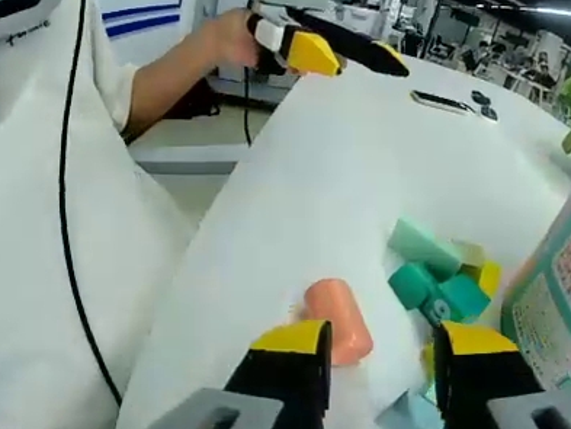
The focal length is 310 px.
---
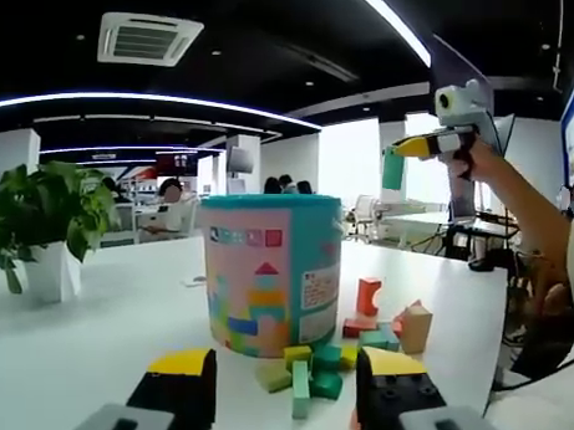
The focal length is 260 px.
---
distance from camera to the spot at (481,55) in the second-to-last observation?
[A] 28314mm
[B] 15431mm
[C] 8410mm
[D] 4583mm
D
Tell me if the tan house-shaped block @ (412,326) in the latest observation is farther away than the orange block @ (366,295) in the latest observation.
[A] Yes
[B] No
B
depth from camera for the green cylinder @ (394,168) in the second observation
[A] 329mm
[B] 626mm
A
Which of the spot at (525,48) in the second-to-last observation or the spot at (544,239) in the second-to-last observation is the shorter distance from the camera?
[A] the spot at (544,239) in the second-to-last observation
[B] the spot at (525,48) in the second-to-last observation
A
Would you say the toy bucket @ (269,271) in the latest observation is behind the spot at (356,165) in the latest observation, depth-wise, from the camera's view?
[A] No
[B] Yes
A
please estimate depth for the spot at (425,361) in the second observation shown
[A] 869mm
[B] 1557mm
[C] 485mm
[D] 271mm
D
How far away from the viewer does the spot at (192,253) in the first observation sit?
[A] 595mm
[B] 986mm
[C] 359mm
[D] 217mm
D
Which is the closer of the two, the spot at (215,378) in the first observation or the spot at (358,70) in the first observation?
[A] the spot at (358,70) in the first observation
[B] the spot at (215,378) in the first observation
B
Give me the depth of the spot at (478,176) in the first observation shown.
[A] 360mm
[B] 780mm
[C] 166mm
A
